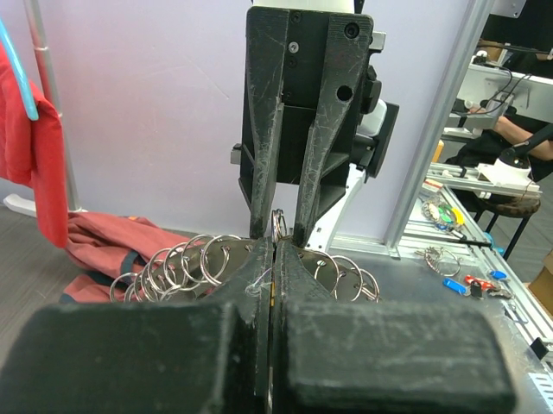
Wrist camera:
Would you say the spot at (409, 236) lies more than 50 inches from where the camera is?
nope
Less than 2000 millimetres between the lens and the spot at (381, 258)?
yep
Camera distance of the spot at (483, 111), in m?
approx. 0.853 metres
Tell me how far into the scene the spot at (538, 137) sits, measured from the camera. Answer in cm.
approx. 115.7 centimetres
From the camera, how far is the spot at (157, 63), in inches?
approx. 25.9 inches
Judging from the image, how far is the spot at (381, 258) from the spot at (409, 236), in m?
approx. 0.139 metres
